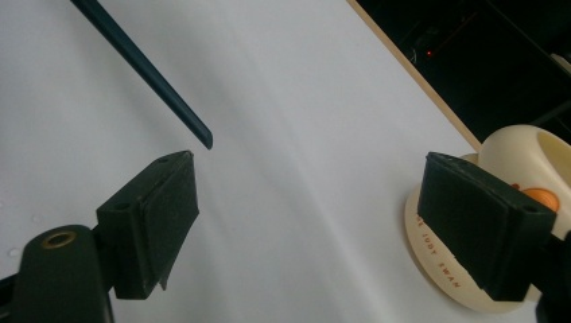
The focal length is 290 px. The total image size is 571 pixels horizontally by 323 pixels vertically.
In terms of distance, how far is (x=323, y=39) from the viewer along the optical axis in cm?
35.1

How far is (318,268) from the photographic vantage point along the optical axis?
0.170m

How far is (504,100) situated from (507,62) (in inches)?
10.11

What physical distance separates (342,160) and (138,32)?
0.182m

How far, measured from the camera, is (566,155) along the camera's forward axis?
190 mm

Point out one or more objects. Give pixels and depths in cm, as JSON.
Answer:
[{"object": "cream pot", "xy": [525, 162], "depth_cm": 15.4}, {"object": "handle", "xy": [144, 74], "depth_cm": 11.0}]

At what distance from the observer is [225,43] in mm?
255

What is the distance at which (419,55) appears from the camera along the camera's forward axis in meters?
1.850

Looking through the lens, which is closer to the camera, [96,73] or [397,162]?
[96,73]

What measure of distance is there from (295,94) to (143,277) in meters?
0.215

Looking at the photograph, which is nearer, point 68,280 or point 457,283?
point 68,280

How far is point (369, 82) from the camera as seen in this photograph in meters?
0.342

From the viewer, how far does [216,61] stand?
0.235 m

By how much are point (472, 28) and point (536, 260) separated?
1.957 m

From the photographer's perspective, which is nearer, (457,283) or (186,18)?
(457,283)

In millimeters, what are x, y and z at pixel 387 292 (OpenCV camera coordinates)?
(64, 82, 181)

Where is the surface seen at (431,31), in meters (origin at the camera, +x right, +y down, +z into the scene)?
(0.873, -0.773, 1.732)

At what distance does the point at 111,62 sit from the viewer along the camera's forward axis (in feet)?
0.611
